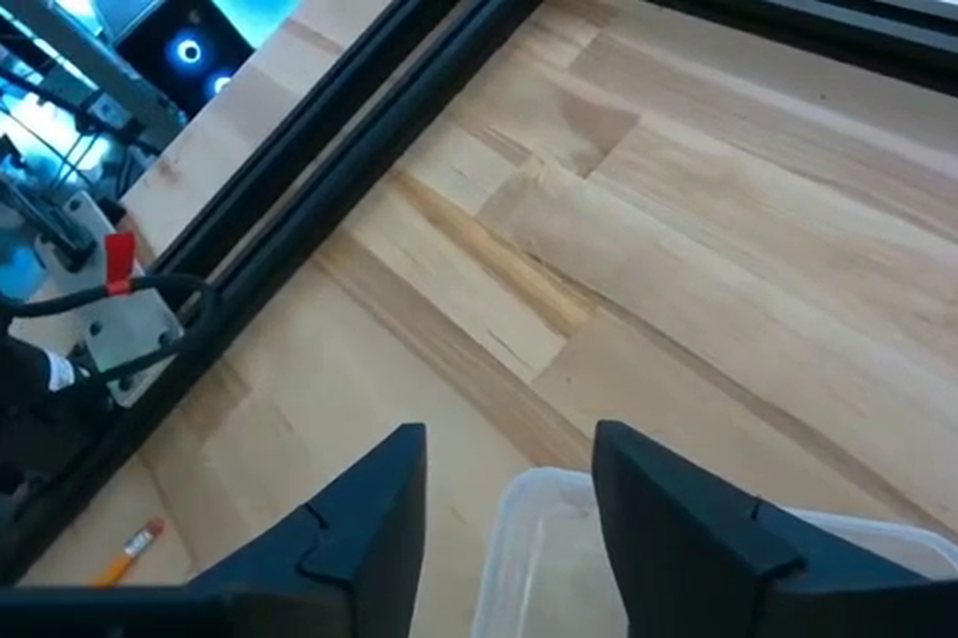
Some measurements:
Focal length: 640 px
Is the orange pencil located at (x=139, y=543) at a distance of less than 55 cm from the tips of the gripper fingers?
Options: No | Yes
Yes
